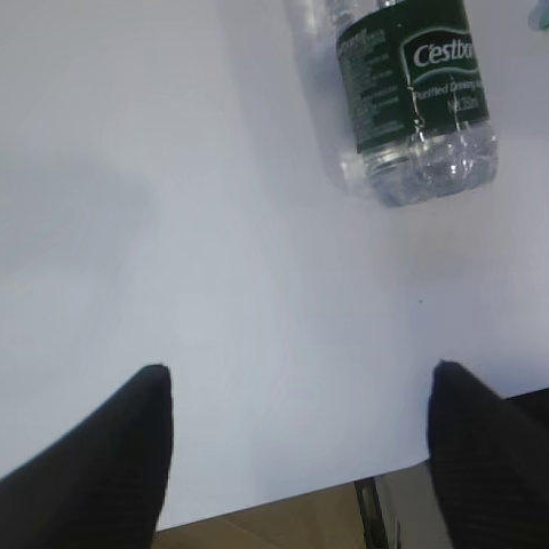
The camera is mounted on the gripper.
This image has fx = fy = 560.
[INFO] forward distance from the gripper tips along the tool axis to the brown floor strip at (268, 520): 5.8 inches
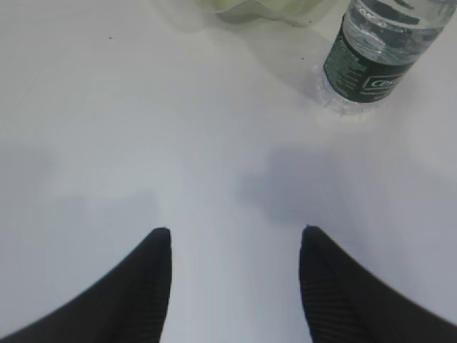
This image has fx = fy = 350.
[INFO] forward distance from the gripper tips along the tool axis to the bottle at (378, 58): 5.6 inches
